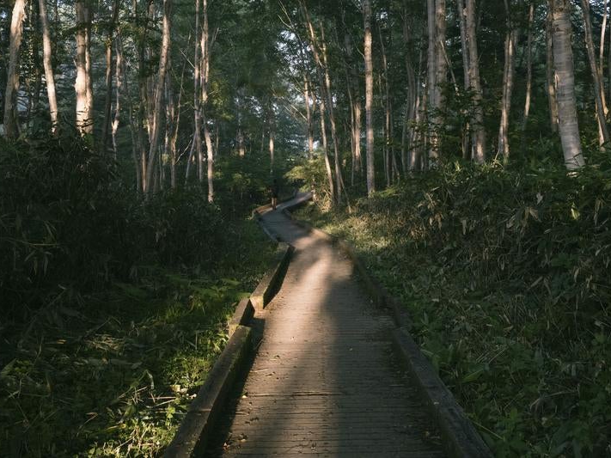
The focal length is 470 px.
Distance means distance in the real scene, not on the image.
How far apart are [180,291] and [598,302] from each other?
5297 mm

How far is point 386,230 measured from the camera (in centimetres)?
1285

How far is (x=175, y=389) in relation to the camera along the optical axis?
4.29 metres

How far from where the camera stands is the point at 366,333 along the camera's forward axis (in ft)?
20.7

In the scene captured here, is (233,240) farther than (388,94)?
No

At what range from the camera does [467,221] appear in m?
6.99

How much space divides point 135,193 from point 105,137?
10.9ft

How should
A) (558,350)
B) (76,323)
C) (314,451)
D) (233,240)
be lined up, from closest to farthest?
(314,451) < (558,350) < (76,323) < (233,240)

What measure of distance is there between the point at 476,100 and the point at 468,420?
790 centimetres

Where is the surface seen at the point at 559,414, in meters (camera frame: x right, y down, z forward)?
(1.77, 1.29, 3.24)

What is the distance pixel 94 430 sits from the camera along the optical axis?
3.47 meters

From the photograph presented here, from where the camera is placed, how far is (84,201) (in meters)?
5.86

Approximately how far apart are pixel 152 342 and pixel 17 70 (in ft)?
41.1

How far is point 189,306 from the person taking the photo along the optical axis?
6.71 m

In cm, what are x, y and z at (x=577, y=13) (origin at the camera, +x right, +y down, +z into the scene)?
(1534, -1219, 2622)

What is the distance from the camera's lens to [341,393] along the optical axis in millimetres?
4450

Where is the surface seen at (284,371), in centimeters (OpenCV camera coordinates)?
(-23, 152, 503)

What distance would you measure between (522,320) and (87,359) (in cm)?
432

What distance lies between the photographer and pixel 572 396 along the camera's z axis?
3.31 meters

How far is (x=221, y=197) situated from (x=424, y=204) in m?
20.9

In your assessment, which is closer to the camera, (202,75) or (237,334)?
(237,334)

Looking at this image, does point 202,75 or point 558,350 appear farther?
point 202,75

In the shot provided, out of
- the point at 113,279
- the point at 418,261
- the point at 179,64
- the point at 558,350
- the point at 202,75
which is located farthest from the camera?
the point at 179,64
